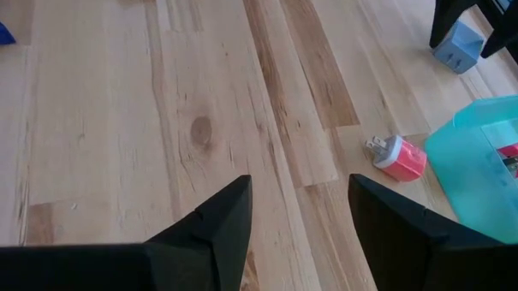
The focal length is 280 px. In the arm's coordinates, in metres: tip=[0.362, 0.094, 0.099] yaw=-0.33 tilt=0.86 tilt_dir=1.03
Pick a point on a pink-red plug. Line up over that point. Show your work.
Pink-red plug: pixel (400, 157)
Spot straight below the gripper: (259, 228)
Offset right in the picture ~ 0.116 m
Offset up in the picture ~ 0.059 m
Picture right, in the arm's axes = (cos(yaw), sin(yaw)) = (cos(-0.33), sin(-0.33)) = (0.946, -0.324)
Picture up, in the arm's axes = (-sin(yaw), cos(yaw)) = (0.324, 0.946)
Move = offset right * picture right + offset up * picture up = 0.116 * (0.946, -0.324) + 0.059 * (0.324, 0.946) = (0.129, 0.018) m
New position = tip + move = (0.362, 0.094) + (0.129, 0.018) = (0.491, 0.112) m
Length of the move = sqrt(0.129**2 + 0.018**2) = 0.130 m
Already lined up (within 0.02 m)? 0.130 >= 0.02, so no
